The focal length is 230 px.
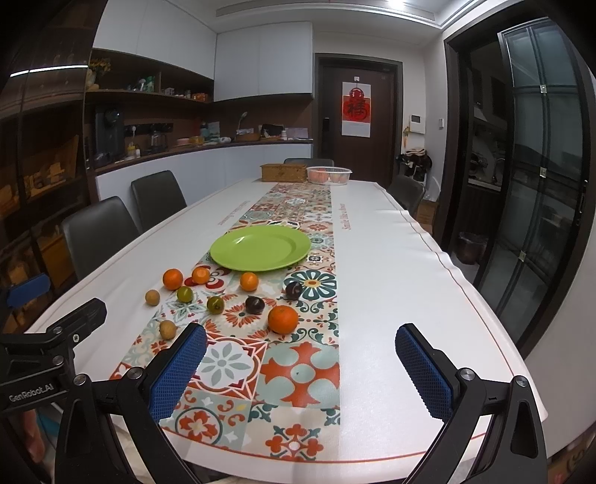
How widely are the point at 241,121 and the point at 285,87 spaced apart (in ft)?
2.230

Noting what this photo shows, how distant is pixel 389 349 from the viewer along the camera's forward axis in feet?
0.881

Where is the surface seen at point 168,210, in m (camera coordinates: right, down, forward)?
(-0.795, -0.275, 1.195)

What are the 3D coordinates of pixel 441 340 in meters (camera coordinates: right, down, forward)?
(0.202, 0.122, 0.272)

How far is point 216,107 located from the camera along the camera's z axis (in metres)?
2.077

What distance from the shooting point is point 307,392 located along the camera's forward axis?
0.218 meters

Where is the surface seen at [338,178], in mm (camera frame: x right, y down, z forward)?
(202, -431, 1217)

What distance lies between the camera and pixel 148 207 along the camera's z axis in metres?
1.047

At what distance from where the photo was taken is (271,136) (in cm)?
211.4

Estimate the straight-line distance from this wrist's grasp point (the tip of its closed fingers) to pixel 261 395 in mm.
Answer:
147

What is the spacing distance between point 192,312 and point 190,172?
1.573m

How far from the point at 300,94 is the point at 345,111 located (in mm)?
649

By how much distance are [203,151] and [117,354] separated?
6.150ft

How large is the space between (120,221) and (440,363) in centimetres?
117.0

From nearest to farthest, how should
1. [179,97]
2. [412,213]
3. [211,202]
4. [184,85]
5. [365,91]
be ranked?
[412,213] → [211,202] → [179,97] → [184,85] → [365,91]

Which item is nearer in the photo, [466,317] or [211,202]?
[466,317]

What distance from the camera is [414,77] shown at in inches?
68.11

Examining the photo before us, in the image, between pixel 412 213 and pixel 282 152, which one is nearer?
pixel 412 213

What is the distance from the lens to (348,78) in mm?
2004

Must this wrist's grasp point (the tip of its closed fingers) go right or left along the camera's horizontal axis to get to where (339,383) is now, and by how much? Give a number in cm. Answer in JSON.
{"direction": "right", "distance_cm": 4.2}

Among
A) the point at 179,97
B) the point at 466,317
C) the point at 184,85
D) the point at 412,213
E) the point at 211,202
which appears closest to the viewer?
the point at 466,317

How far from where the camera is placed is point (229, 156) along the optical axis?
6.908 feet

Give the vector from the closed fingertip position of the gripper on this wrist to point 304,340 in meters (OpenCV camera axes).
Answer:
(0.003, 0.073, 0.157)

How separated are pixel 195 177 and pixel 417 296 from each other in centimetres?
177.6

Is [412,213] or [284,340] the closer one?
[284,340]

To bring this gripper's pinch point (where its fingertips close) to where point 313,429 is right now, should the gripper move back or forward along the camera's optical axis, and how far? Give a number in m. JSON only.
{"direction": "forward", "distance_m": 0.049}

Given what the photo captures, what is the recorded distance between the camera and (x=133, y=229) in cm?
87.1
